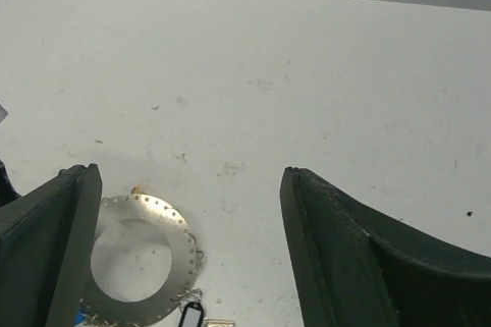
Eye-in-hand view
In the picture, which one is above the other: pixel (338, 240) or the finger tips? the finger tips
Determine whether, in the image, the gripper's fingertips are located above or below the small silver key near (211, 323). above
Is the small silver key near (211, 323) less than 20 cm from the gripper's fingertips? no
